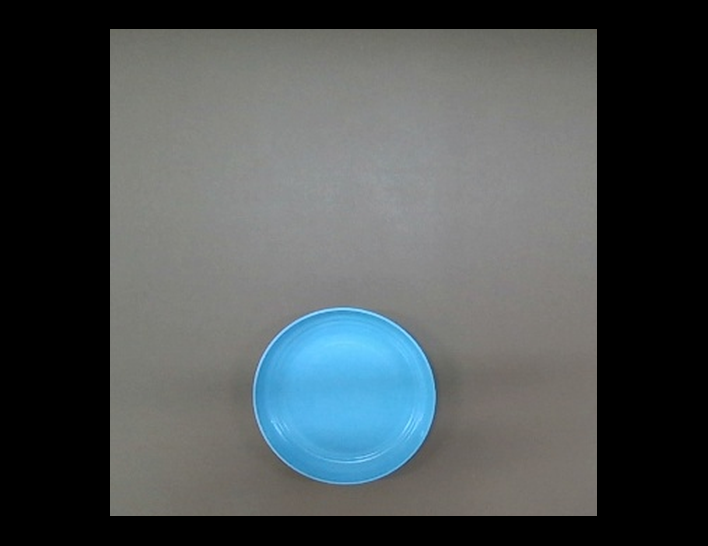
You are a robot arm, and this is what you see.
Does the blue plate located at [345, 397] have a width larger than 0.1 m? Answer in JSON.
{"value": true}
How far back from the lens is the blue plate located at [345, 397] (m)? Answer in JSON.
{"value_m": 0.609}
